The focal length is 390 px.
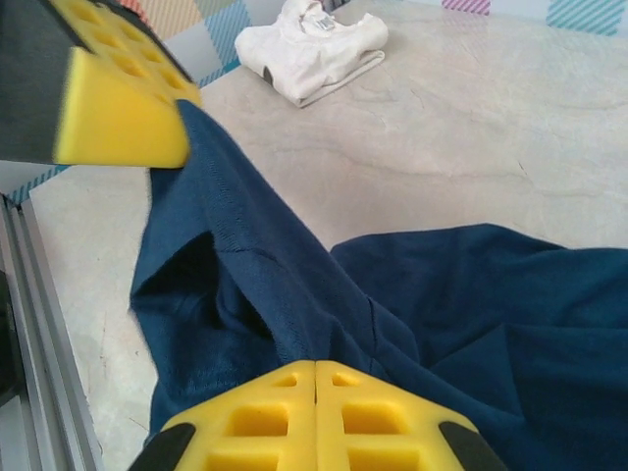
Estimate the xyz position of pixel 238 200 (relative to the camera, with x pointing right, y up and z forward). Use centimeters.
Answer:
(-2.1, 1.1, 11.4)

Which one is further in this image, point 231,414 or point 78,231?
point 78,231

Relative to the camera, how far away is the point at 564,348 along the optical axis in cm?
24.4

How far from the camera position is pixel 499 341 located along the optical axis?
25.2 centimetres

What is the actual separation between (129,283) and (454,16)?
611 millimetres

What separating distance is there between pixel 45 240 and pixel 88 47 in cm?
48.1

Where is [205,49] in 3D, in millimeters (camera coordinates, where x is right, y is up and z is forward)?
(-189, 342, 698)

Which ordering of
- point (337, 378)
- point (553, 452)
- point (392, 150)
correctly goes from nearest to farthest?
point (337, 378) → point (553, 452) → point (392, 150)

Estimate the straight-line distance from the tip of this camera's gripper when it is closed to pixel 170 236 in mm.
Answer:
69

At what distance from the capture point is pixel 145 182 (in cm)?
52.5

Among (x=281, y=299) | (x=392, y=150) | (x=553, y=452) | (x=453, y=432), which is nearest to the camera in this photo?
(x=453, y=432)

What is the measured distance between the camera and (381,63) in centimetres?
56.6

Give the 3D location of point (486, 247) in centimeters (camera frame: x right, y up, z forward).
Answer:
(14.1, -0.9, 30.5)

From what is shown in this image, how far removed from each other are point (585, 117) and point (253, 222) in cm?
42.9

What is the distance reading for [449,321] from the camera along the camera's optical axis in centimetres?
27.8

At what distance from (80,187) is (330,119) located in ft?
1.227

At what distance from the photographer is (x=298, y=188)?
1.428 ft

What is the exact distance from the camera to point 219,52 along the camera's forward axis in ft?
2.356

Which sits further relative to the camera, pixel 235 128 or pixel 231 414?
pixel 235 128

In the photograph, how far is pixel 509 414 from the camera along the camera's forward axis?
22.3 centimetres

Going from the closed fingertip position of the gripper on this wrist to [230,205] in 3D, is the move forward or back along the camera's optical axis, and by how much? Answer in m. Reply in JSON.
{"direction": "forward", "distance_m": 0.020}

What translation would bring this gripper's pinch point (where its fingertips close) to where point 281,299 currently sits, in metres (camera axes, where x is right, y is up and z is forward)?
(-0.009, 0.018, 0.014)

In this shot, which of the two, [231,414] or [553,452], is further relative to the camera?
[553,452]

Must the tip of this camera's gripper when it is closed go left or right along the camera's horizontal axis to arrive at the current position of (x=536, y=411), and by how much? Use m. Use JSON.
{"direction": "right", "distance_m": 0.135}

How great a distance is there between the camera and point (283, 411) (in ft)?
0.230

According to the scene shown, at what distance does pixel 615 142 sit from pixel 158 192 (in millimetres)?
420

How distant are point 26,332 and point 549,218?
1.696 ft
